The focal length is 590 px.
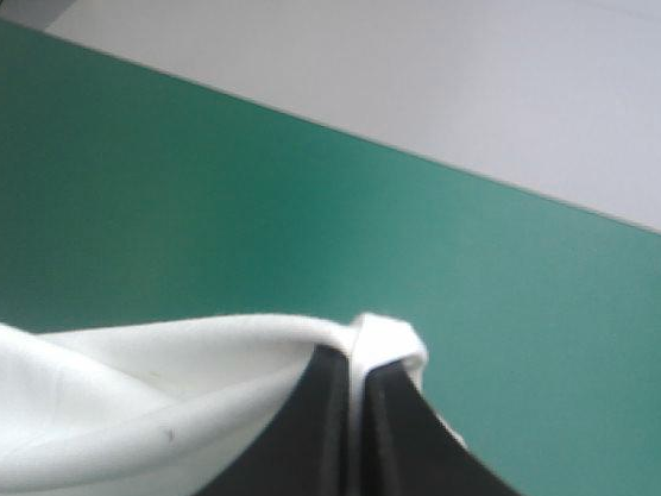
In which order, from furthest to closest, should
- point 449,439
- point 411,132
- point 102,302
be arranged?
1. point 411,132
2. point 102,302
3. point 449,439

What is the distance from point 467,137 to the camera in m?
1.738

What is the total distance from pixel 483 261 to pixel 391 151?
171 millimetres

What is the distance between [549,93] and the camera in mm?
1825

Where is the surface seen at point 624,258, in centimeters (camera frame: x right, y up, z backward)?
(29.5, -1.1, -58.5)

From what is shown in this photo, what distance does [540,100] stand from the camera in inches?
71.28

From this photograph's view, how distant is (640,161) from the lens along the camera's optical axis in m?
1.648

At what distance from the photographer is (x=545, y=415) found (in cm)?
50.2

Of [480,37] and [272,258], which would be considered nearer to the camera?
[272,258]

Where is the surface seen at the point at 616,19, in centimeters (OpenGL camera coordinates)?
(99.6, 79.6, -201.2)

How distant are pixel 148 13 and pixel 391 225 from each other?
1925mm

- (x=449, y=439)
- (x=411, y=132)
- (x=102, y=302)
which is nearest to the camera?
(x=449, y=439)

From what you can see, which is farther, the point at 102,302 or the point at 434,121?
the point at 434,121

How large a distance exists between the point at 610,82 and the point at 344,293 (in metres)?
1.637

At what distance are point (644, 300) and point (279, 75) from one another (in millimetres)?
1595

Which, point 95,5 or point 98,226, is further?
point 95,5

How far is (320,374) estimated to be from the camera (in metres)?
0.102

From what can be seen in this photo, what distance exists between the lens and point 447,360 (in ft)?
1.738

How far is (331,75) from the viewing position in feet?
6.357

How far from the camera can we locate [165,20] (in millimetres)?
2152

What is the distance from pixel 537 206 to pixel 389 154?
0.567 ft

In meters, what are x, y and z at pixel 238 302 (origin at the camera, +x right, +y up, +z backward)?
(-0.088, -0.052, -0.567)

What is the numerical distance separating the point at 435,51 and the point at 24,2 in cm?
156.2
